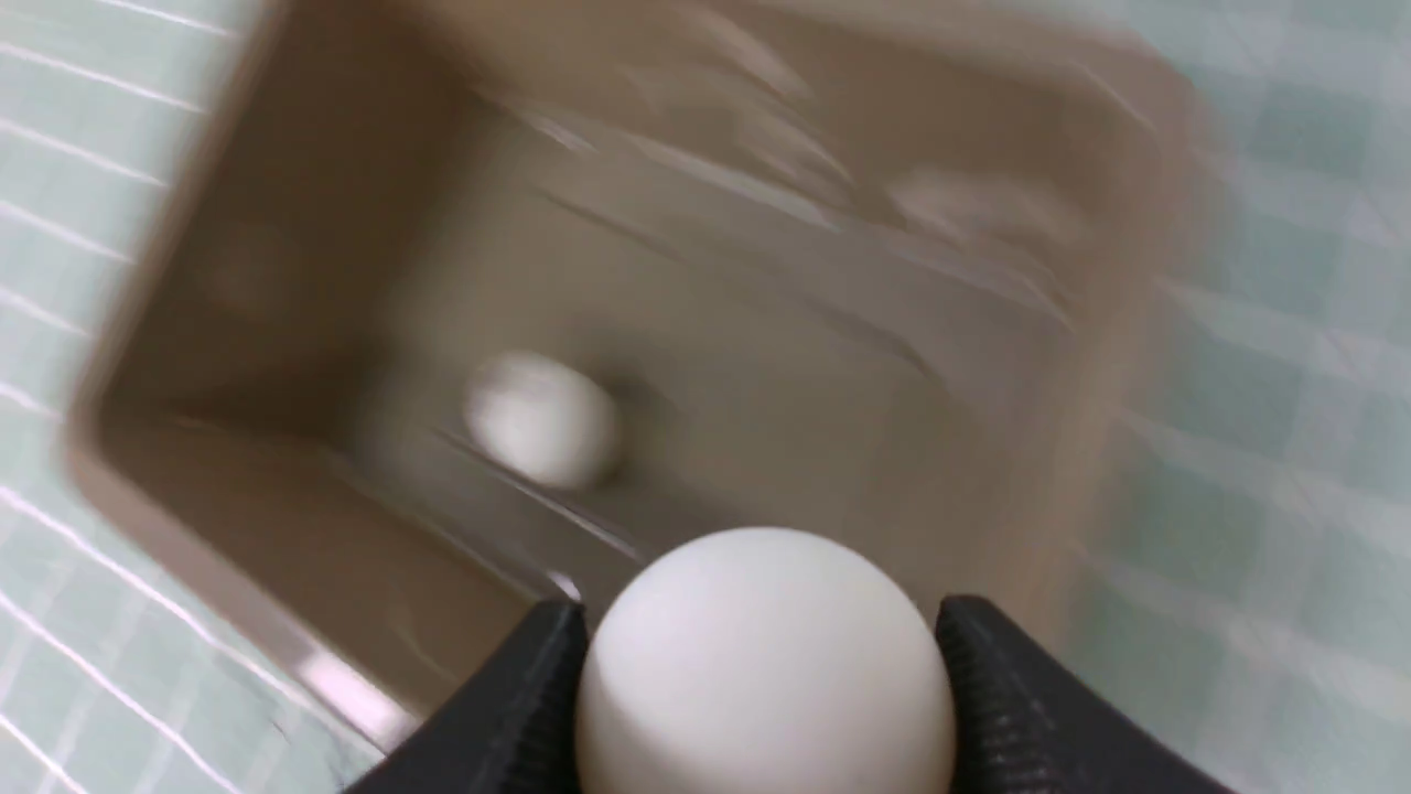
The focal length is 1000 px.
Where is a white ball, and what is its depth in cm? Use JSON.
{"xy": [766, 685], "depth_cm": 9.3}
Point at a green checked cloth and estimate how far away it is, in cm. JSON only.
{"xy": [1241, 643], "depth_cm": 27.7}
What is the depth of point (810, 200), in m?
0.350
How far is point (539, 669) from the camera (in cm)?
9.7
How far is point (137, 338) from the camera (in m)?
0.339
